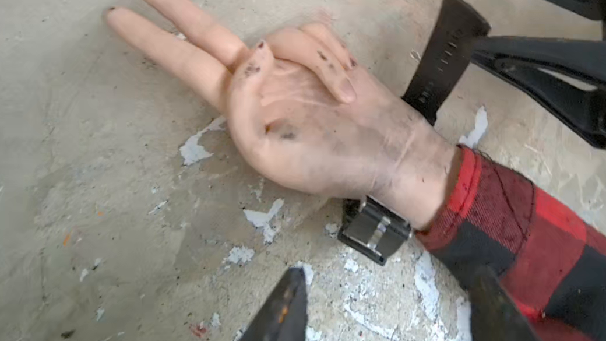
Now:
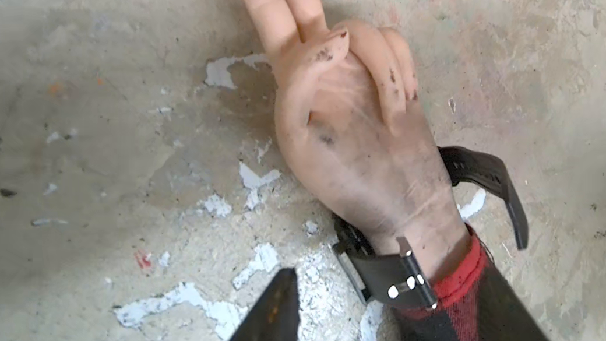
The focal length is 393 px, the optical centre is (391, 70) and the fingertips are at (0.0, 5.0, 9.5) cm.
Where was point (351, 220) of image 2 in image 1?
[349, 194]
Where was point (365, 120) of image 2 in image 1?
[320, 107]
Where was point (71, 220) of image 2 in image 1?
[126, 329]
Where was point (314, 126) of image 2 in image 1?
[272, 132]
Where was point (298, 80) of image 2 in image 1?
[237, 102]
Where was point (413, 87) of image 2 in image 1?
[348, 56]
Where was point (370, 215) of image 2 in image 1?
[360, 179]
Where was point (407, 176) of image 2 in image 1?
[379, 130]
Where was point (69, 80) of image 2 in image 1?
[75, 224]
